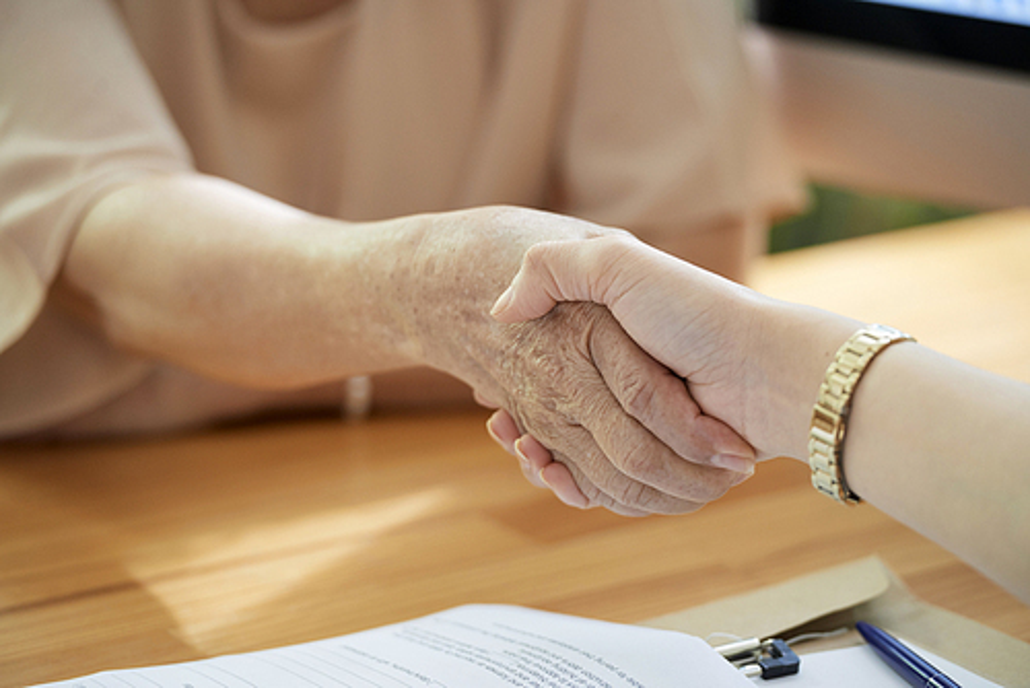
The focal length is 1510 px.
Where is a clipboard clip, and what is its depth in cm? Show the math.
Position in the image: (761, 658)
Edge pixels: (715, 649), (800, 664)
Span in the image = √((800 - 715)² + (664 - 649)²) = 86 px
Real span ≈ 3.3 cm
Distance from the camera = focal length × real span / span in the image = 1510 × 3.3 / 86 = 57.9 cm
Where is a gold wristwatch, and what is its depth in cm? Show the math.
Position in the image: (841, 408)
Edge pixels: (816, 489), (868, 326)
Span in the image = √((868 - 816)² + (489 - 326)²) = 171 px
Real span ≈ 6.0 cm
Distance from the camera = focal length × real span / span in the image = 1510 × 6.0 / 171 = 53.0 cm
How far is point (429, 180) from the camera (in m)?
0.86
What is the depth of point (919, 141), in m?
0.82
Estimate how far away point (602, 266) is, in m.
0.57
